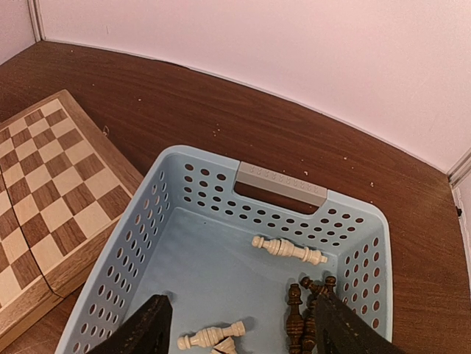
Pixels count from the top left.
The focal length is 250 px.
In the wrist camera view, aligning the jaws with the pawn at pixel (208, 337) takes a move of 0.03 m left and 0.10 m down.
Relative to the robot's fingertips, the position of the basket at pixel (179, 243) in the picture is higher.
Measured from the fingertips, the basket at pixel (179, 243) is 0.16 m away.
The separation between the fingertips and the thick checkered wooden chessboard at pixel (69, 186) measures 0.23 m.
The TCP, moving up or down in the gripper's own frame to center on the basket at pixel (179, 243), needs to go 0.07 m down.
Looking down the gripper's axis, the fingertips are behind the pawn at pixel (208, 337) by 0.04 m.
